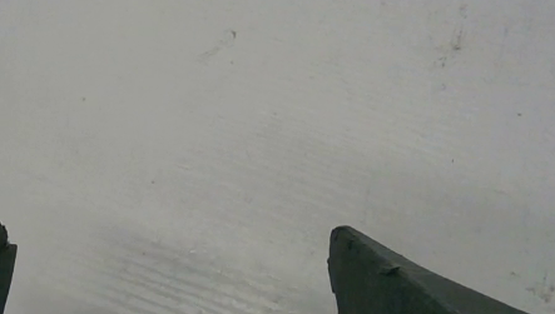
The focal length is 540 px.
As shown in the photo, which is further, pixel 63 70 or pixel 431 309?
pixel 63 70

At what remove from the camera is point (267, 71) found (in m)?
0.242

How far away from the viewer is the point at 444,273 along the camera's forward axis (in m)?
0.209

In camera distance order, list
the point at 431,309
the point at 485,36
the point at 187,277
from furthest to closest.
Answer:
1. the point at 485,36
2. the point at 187,277
3. the point at 431,309

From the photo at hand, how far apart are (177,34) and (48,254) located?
0.115m

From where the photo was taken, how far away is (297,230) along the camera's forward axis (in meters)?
0.213

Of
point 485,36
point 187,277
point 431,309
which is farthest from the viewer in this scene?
point 485,36

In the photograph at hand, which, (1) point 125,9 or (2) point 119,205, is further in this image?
(1) point 125,9

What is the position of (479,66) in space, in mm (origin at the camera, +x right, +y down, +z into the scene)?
(83, -38, 246)

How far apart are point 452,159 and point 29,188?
0.173m

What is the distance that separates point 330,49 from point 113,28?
101 mm

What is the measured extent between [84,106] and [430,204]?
0.488 ft

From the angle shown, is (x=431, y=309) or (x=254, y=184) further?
(x=254, y=184)

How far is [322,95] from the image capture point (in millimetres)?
238

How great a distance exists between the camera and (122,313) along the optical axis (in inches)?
7.70

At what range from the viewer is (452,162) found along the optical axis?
0.227m

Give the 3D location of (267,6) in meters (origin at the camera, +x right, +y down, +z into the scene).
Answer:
(-0.006, -0.070, 0.257)

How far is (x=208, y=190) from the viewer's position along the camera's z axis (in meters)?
0.217

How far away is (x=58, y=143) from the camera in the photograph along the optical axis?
223 mm

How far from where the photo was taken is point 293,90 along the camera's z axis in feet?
0.782

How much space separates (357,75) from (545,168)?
0.080 metres

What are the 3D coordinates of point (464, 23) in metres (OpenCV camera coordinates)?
(0.080, -0.059, 0.256)

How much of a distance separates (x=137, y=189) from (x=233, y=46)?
7.9 centimetres
